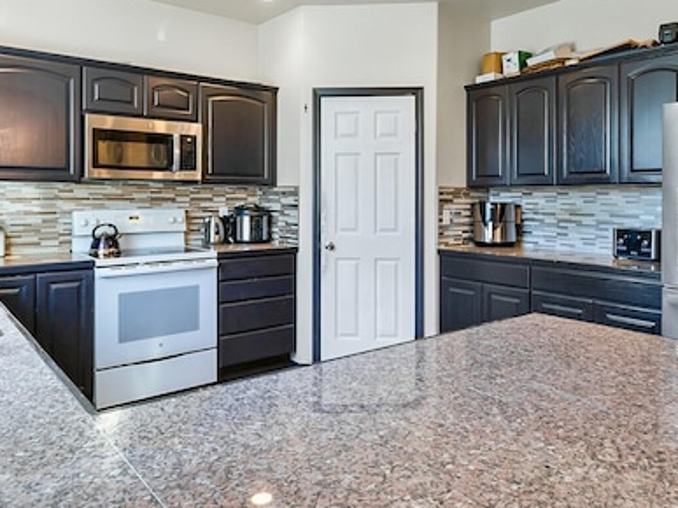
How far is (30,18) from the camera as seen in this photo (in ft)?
11.6

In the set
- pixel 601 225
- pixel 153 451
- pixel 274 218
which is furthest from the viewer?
pixel 274 218

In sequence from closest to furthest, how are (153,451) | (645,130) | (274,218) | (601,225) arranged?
1. (153,451)
2. (645,130)
3. (601,225)
4. (274,218)

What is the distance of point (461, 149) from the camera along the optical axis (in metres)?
4.06

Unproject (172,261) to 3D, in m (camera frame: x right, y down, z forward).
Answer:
(-0.99, 0.04, 3.54)

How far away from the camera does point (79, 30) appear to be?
371cm

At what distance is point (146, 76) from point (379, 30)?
157cm

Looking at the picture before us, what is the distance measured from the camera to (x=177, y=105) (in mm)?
3812

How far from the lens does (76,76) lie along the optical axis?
3420 mm

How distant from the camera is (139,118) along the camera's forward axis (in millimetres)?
3659

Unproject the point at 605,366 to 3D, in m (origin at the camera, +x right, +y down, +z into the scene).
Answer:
(0.54, 0.23, 1.17)

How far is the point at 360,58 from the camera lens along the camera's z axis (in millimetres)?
3906

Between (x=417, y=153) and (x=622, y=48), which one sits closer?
(x=622, y=48)

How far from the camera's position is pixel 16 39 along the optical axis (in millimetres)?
3501

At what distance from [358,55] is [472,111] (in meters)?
0.90

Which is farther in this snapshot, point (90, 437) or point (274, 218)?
point (274, 218)

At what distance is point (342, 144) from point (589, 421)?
10.7 feet

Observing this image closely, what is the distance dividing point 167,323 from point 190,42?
80.8 inches

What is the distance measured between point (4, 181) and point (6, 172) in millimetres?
49

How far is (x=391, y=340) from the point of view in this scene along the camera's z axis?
4.03 meters

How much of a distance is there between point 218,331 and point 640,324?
247 cm

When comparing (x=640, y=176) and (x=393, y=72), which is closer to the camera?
(x=640, y=176)

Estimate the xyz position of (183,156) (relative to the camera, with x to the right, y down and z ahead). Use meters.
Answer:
(-1.02, -0.65, 3.83)
